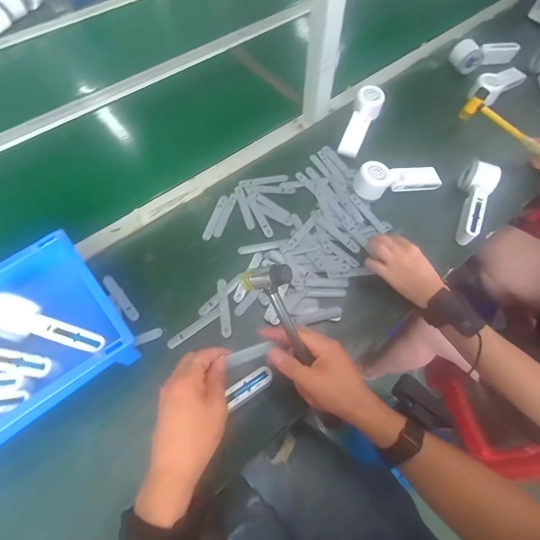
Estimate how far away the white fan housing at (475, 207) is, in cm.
61.1
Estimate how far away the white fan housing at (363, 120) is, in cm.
70.0
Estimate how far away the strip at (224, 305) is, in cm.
53.5
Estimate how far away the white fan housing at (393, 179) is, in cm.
62.7
